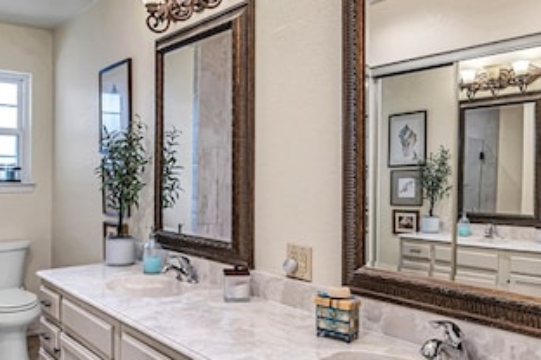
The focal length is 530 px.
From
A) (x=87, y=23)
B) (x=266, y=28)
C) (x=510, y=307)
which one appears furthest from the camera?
(x=87, y=23)

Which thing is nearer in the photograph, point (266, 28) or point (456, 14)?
point (456, 14)

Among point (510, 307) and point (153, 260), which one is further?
point (153, 260)

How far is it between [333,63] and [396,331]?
885 millimetres

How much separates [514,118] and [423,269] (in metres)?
0.48

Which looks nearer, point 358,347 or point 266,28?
point 358,347

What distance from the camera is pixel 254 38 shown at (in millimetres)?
2143

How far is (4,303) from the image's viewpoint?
3.31 meters

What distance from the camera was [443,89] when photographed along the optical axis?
5.19 feet

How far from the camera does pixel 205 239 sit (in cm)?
240

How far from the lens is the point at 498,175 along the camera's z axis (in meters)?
1.47

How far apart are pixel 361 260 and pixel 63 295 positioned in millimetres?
1349

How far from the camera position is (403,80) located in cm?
165

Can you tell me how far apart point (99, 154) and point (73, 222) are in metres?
0.64

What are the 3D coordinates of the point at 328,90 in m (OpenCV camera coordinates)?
(0.20, -0.31, 1.85)

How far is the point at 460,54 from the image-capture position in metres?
1.54

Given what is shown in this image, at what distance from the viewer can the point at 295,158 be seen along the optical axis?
198cm

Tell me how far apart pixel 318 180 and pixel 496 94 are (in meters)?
0.65

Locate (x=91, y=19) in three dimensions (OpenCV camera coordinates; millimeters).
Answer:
(-1233, -1098, 3523)

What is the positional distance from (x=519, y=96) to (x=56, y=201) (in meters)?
3.51

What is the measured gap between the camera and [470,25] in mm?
1508

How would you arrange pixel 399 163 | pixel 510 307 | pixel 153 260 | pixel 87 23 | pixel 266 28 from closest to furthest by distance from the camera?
1. pixel 510 307
2. pixel 399 163
3. pixel 266 28
4. pixel 153 260
5. pixel 87 23

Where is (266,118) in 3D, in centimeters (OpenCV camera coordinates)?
(-2, -24, 210)
